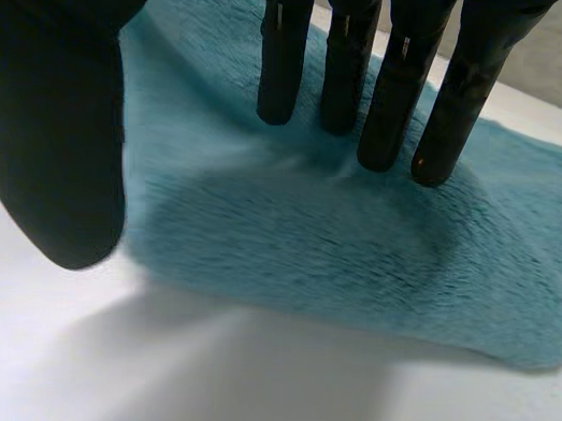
[request] Kindly provide the distance between pixel (547,48) and pixel (513,110). Give it in cm. Tell me briefly.
[reply] Around 15 centimetres.
[request] Quick one: depth of pixel (541,66)? Give it in cm. Tell me briefly.
[reply] Approximately 61 centimetres.
[request] closer to camera: pixel (527,67) or pixel (513,110)? Tell me briefly.
[reply] It's pixel (513,110).
[request] Looking at this photo, what's the depth of pixel (547,48)? Give it in cm. Tell me briefly.
[reply] Its depth is about 59 centimetres.
